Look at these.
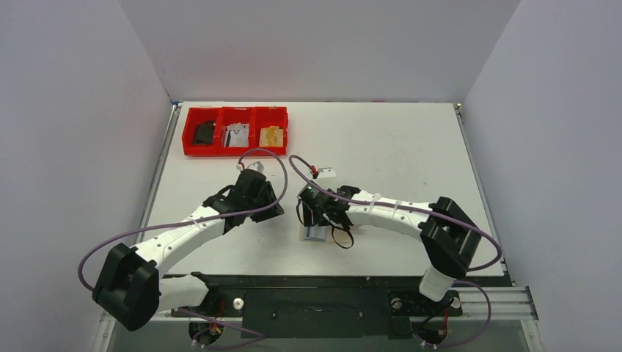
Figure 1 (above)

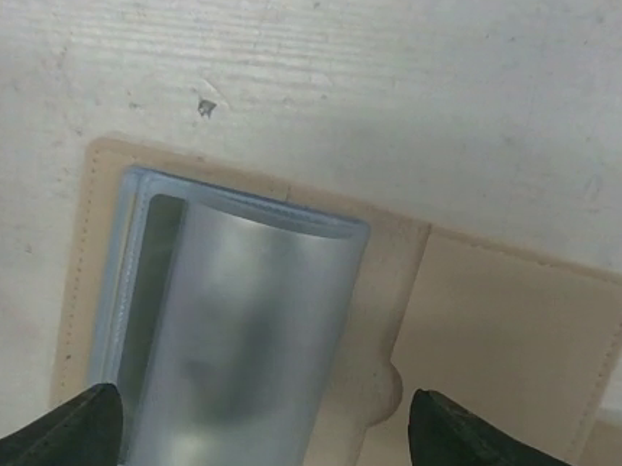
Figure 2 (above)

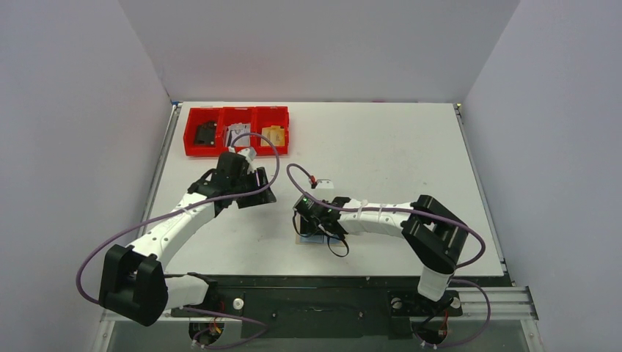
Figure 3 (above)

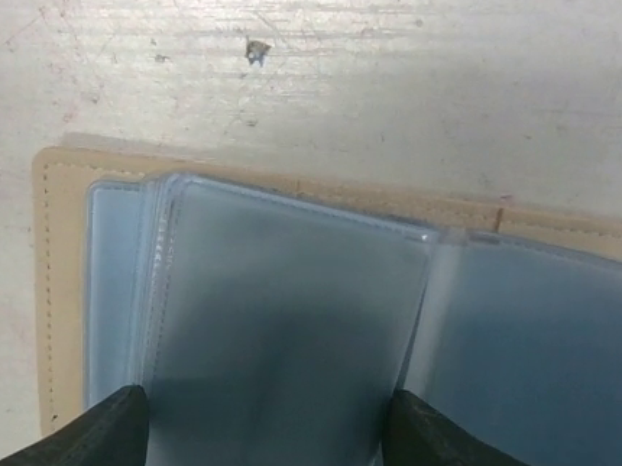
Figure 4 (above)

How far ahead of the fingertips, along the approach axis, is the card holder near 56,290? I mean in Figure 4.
24 mm
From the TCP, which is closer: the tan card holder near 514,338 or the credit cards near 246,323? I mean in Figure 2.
the credit cards
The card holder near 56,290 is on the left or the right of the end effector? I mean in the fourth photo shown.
left
